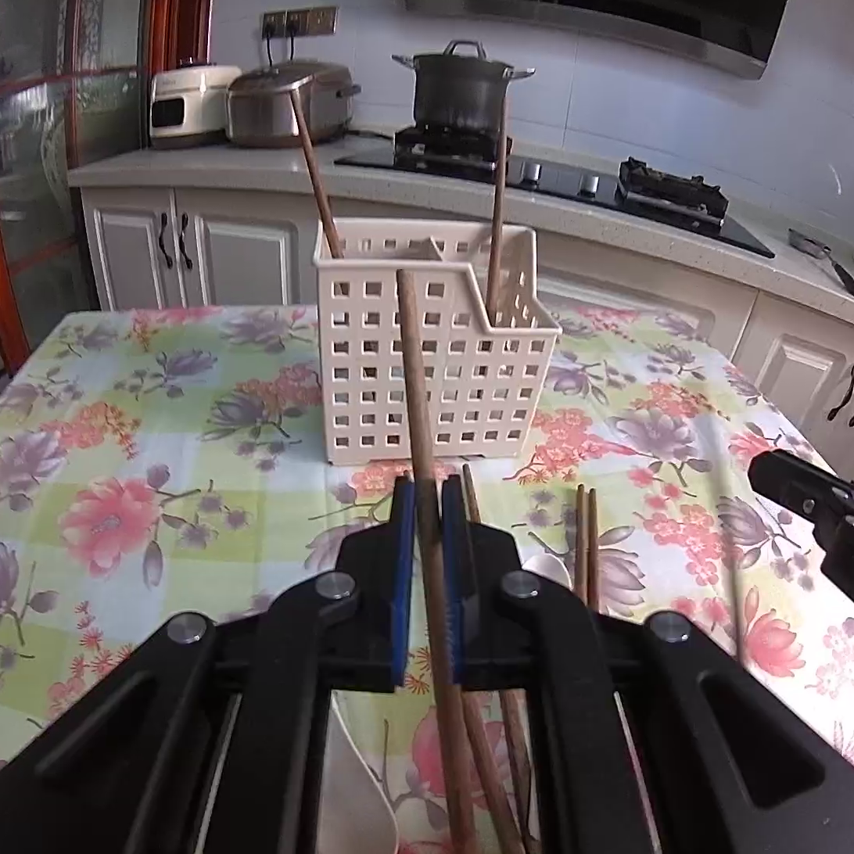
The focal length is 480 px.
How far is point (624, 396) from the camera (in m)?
0.43
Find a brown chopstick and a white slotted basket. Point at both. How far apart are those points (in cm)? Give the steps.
Brown chopstick: at (510, 701), depth: about 19.1 cm
White slotted basket: at (484, 372), depth: about 29.9 cm
Difference across the image: about 15.8 cm
Depth difference = 29.9 - 19.1 = 10.8 cm
Total distance = sqrt(difference across the image^2 + depth difference^2) = sqrt(15.8^2 + 10.8^2) = 19.1 cm
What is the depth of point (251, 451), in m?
0.33
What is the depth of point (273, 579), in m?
0.24
